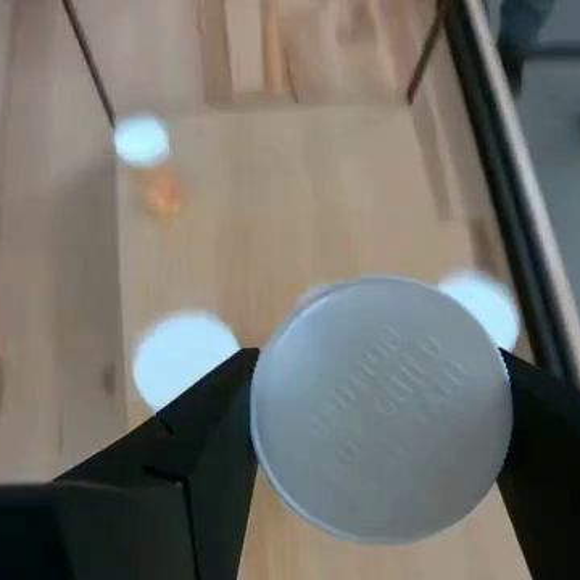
- How far does the hand have to reach forward to get level with the orange medicine bottle at pixel <139, 136>?
[A] 0.113 metres
[B] 0.178 metres
[C] 0.280 metres
[D] 0.440 metres
- B
- vertical offset of the orange medicine bottle at pixel <139, 136> from the tool axis in the gripper's own frame?
[A] 0.036 metres up
[B] 0.036 metres down
- A
- So is the orange medicine bottle at pixel <139, 136> left of the fingers, or right of them?
[A] left
[B] right
- A
